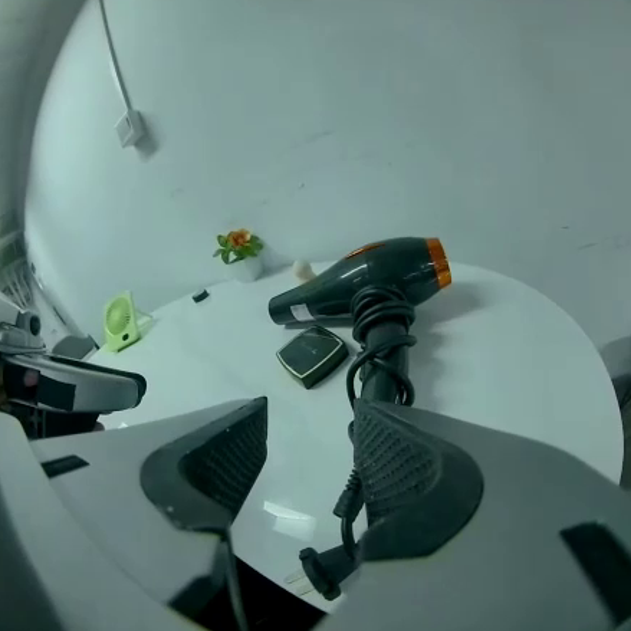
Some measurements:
Q1. For my lab report, what is the width of the tiny potted plant? A rough figure will do.
A1. Close to 14 centimeters.

Q2. From where this photo was taken, how far away is the fan? A rough figure will do.
A2. Somewhere near 54 centimeters.

Q3. Please estimate how far the fan located at column 120, row 319 lies from the tiny potted plant located at column 237, row 247. A rough figure will do.
A3. Estimated: 45 centimeters.

